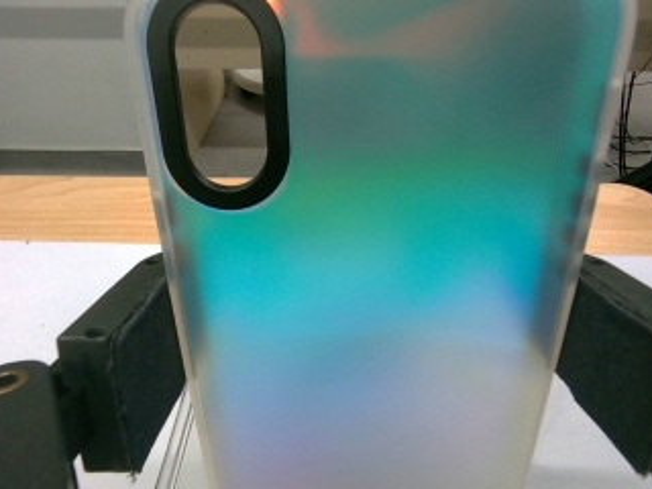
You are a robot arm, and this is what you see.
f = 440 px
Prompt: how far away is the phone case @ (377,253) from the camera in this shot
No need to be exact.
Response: 0.07 meters

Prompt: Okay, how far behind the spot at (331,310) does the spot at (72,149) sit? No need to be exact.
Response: 1.33 meters

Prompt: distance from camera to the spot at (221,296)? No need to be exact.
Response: 0.07 meters

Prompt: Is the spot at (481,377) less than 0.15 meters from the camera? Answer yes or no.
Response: yes

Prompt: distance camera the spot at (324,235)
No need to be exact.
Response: 0.07 meters

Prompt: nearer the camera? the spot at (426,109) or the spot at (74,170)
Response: the spot at (426,109)

